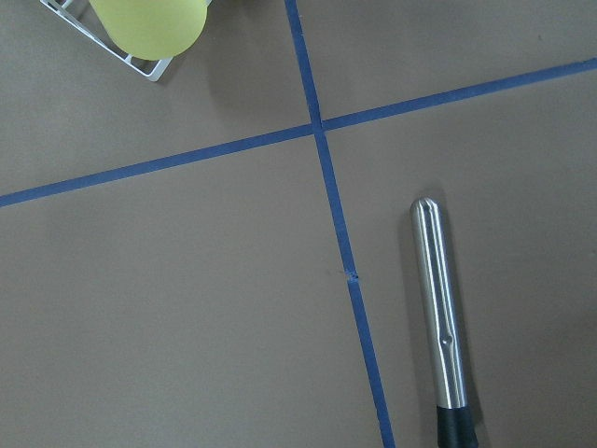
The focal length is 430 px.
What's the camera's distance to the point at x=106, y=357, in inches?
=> 15.5in
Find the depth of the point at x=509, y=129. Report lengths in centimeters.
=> 37.6cm
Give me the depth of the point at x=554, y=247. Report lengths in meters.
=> 0.372m
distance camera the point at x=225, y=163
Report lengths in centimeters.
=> 39.0cm
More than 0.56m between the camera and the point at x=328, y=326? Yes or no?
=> No
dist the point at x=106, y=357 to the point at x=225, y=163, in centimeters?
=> 20.6cm
